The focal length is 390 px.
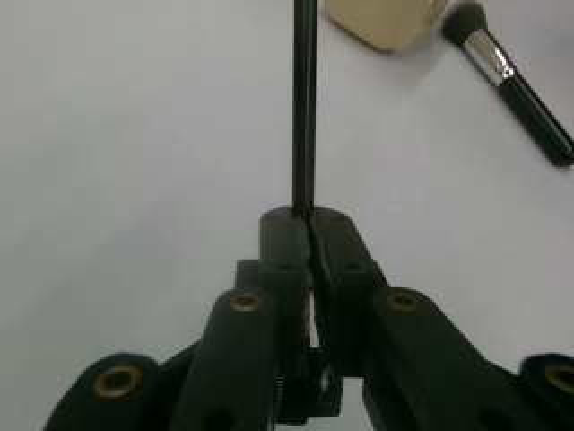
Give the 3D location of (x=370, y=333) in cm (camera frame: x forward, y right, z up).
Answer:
(7.3, 1.5, -2.2)

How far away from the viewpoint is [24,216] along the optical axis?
0.585 feet

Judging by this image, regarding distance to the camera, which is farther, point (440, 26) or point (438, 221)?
point (440, 26)

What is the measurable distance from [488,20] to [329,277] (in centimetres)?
38.8

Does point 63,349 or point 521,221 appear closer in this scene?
point 63,349

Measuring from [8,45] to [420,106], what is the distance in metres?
0.27

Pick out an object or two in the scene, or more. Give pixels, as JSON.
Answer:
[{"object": "stick", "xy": [304, 108]}]

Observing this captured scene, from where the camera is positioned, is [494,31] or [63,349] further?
[494,31]

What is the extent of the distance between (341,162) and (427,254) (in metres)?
0.07

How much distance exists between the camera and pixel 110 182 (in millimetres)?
198

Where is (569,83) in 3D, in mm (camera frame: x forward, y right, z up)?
(341, 239, 112)

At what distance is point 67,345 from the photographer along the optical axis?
6.12 inches

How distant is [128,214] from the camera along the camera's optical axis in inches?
7.52

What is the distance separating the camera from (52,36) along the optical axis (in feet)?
0.79

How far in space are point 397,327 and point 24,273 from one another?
168 mm

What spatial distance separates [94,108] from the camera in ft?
0.72

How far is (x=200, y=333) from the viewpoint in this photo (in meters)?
0.17

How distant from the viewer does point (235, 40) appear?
10.90 inches
